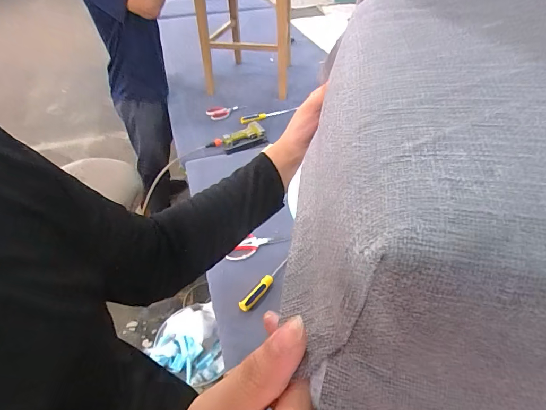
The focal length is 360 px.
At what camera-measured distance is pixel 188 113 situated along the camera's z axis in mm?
1836

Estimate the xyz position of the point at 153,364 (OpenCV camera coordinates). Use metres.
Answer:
(-0.151, 0.200, 0.451)

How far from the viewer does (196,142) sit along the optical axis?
5.502ft

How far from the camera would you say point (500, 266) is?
0.107 m

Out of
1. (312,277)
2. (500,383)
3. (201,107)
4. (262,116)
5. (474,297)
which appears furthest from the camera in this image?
(201,107)

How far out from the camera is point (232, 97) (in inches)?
73.18

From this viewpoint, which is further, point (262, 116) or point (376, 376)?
point (262, 116)

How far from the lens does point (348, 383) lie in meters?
0.151

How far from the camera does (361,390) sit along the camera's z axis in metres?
0.150

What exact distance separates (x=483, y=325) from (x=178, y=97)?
79.80 inches

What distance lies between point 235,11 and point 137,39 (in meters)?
0.625

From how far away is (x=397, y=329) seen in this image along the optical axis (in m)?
0.128

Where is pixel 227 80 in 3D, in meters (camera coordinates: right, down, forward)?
(-0.264, -0.724, 2.100)

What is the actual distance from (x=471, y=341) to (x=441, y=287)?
2.5 centimetres

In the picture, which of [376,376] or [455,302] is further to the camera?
[376,376]

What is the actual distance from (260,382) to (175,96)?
197.8 cm

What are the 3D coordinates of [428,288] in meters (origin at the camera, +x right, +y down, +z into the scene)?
(0.048, 0.026, 0.112)

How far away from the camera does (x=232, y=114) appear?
169.0 cm

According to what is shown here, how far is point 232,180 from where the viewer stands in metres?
0.539

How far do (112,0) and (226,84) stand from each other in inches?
29.30

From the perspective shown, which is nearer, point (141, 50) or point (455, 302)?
point (455, 302)

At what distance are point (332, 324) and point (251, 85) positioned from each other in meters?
1.952

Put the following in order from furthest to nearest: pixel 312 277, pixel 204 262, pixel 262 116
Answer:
pixel 262 116
pixel 204 262
pixel 312 277
